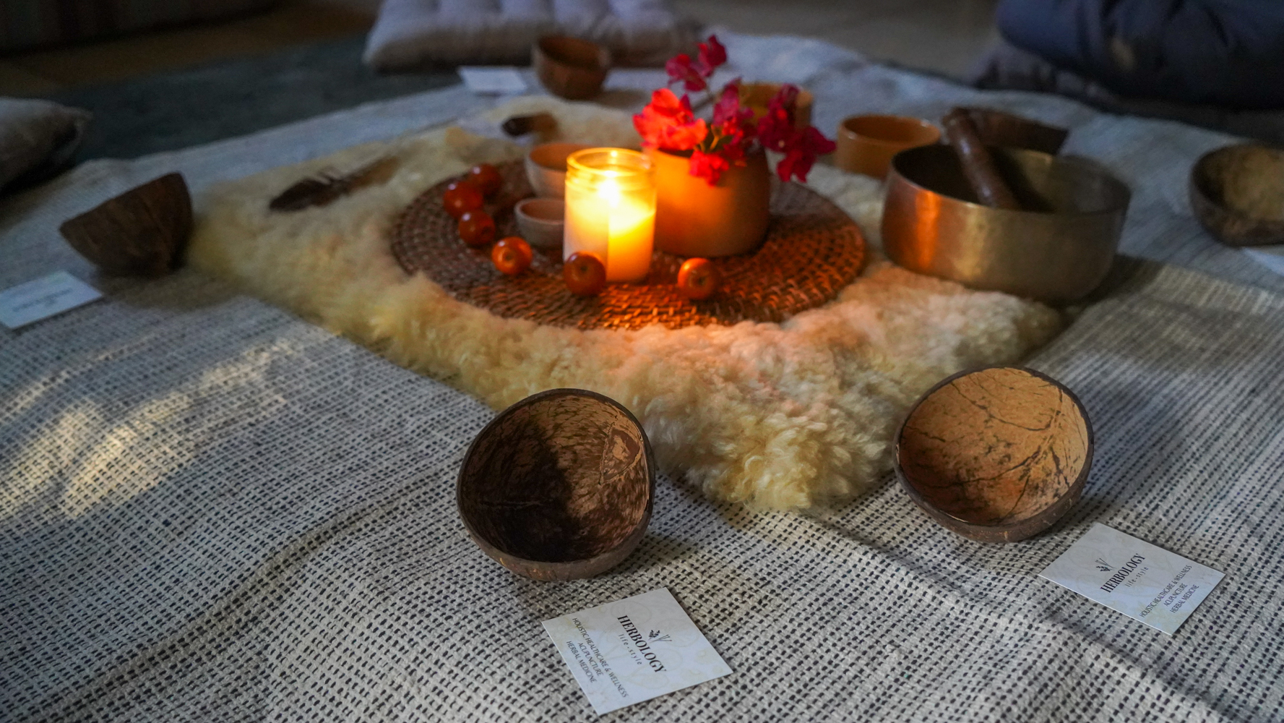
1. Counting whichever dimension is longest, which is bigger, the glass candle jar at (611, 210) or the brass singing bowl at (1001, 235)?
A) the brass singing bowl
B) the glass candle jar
A)
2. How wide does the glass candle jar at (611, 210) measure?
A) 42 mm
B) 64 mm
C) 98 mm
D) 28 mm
B)
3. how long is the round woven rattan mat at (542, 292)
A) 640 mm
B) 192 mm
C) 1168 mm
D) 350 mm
D)
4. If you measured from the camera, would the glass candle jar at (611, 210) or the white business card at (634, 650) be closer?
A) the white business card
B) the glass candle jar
A)
